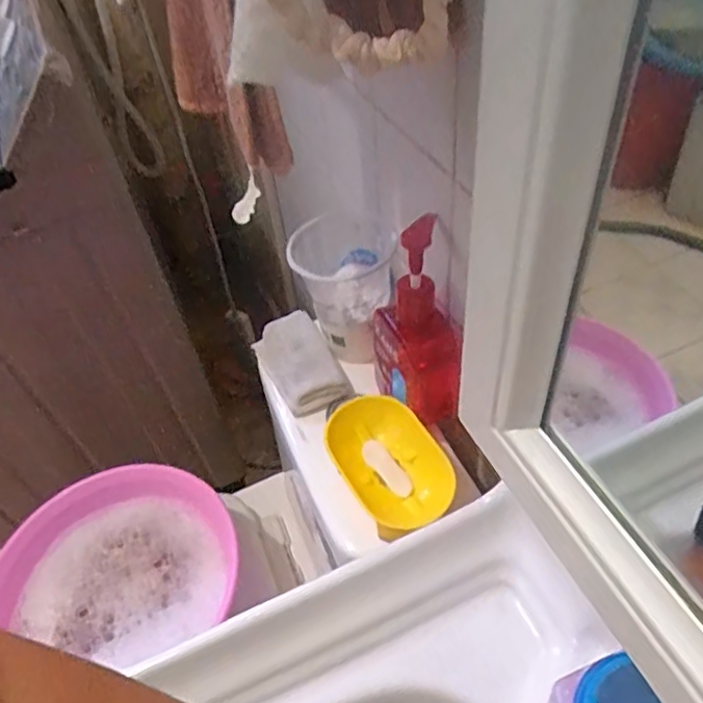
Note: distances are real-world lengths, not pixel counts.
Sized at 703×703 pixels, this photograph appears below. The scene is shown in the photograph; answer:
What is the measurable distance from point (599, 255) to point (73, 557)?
1740 mm

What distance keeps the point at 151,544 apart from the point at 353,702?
45.8 centimetres

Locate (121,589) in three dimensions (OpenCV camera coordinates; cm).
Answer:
(-30.6, 31.6, 82.9)

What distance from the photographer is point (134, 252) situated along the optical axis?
1068mm

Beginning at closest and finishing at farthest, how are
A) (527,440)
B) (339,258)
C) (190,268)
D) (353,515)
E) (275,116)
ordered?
(527,440) → (275,116) → (353,515) → (339,258) → (190,268)

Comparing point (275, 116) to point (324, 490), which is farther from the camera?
point (324, 490)

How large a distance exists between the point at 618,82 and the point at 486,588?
1.587 feet

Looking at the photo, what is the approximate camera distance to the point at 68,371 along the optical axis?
1.204 metres

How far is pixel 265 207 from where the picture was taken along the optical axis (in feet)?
4.177

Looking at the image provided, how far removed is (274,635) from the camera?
1.681 feet

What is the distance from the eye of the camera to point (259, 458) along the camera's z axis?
1606mm

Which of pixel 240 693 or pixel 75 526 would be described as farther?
pixel 75 526

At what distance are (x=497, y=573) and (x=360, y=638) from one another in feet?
0.428

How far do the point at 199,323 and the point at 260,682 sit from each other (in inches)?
42.44

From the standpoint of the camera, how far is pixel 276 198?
126.0cm

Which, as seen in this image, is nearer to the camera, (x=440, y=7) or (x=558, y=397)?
(x=440, y=7)

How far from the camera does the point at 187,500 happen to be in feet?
2.895

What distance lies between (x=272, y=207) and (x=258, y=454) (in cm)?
65.4

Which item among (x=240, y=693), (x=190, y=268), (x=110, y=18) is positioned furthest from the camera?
(x=190, y=268)

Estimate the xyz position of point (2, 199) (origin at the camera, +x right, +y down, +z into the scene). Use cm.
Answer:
(-44.1, -19.3, 78.8)

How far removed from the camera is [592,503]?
0.250 metres

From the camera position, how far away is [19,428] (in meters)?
1.123

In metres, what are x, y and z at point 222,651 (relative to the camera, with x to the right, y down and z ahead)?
(-0.104, 0.242, 0.502)
